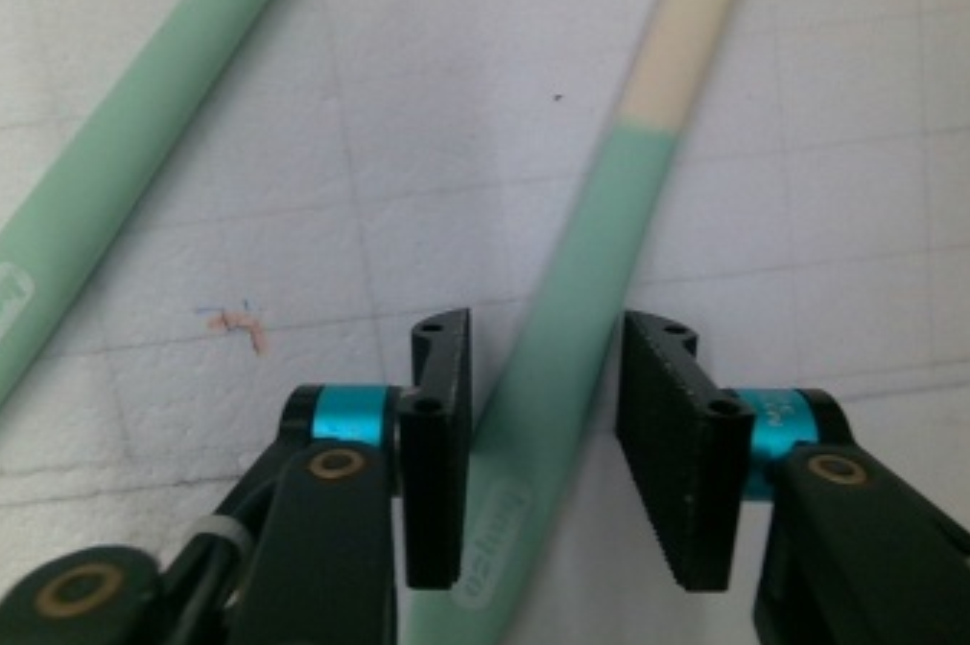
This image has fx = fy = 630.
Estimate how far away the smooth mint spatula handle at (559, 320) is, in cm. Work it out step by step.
Actual size: about 1.6 cm
Edges: (526, 308), (612, 341)
Size in the image = sqrt((612 - 526)^2 + (341 - 308)^2) = 92 px
Depth = focal length * actual size / size in the image = 630 * 1.6 / 92 = 11.0 cm
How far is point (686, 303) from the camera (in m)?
0.108
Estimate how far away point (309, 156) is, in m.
0.104
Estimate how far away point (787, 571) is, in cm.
6.6
